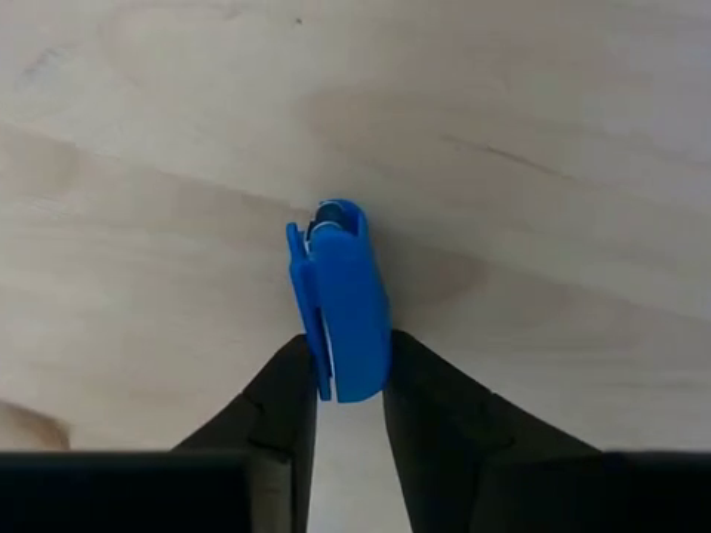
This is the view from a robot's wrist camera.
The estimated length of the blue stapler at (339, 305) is 4cm.
